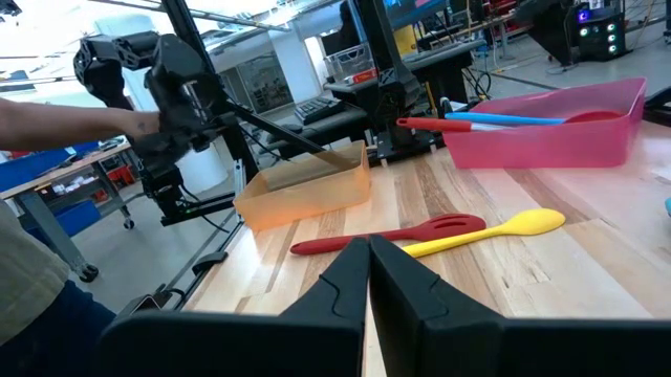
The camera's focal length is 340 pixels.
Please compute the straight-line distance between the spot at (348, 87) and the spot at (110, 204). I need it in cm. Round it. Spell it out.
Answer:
Four hundred thirty-two centimetres.
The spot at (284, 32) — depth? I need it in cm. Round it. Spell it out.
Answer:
Five hundred centimetres.
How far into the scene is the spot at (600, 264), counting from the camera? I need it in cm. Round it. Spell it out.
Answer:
Thirty-one centimetres.
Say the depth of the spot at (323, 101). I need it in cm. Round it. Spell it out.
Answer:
One hundred thirty-five centimetres.
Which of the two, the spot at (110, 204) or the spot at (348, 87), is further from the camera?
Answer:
The spot at (110, 204).
